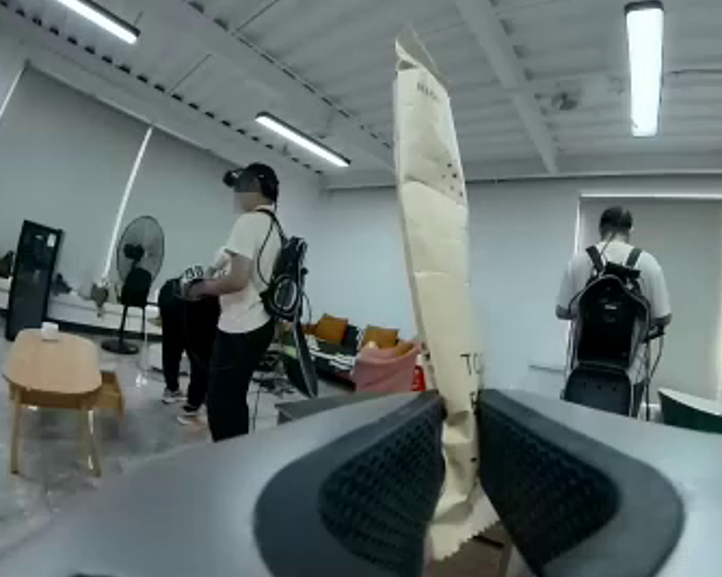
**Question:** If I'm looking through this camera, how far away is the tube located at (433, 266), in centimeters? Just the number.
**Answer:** 12

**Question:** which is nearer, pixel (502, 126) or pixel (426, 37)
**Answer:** pixel (426, 37)

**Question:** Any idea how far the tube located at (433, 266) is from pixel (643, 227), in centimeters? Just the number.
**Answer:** 369

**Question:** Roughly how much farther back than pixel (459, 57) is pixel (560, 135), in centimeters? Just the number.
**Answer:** 55

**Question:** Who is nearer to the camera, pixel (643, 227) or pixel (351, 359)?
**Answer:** pixel (643, 227)

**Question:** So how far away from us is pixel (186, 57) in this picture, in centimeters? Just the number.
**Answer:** 270

